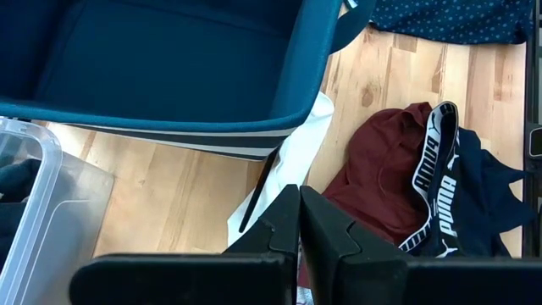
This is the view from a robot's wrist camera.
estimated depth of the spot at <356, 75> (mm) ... 437
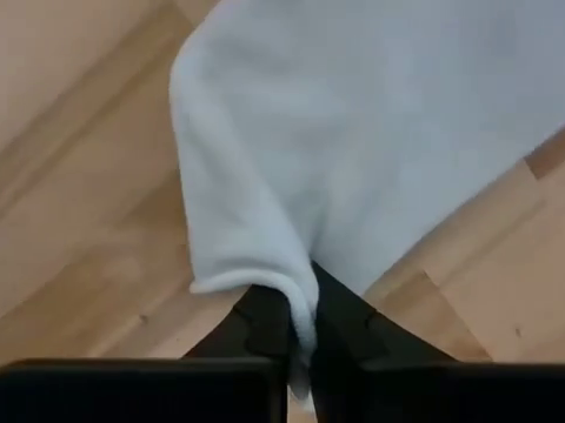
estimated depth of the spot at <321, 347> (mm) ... 74
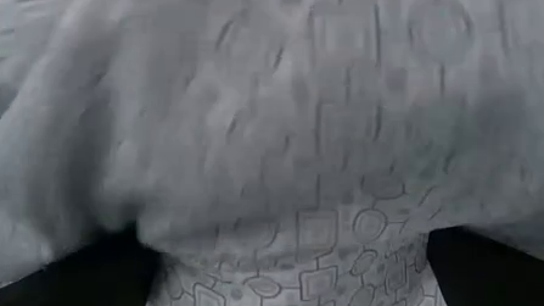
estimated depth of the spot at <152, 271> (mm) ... 98
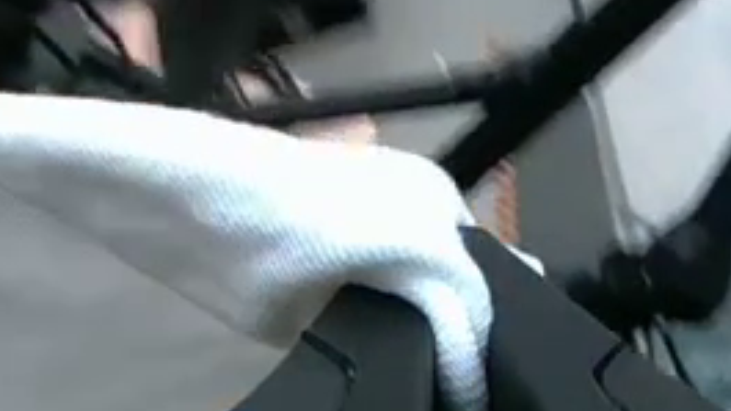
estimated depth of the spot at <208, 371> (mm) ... 103
